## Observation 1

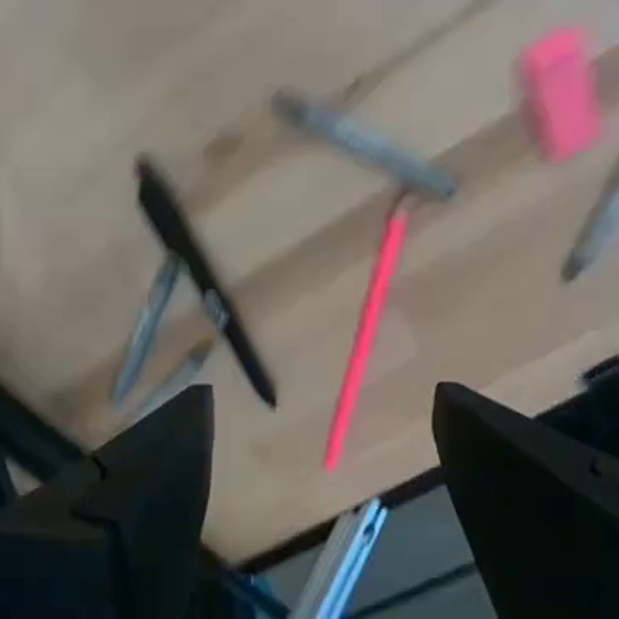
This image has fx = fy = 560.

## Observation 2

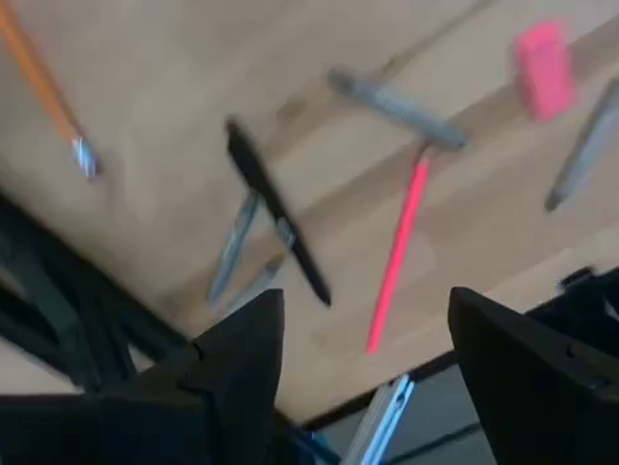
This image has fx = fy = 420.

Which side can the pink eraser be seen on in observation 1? right
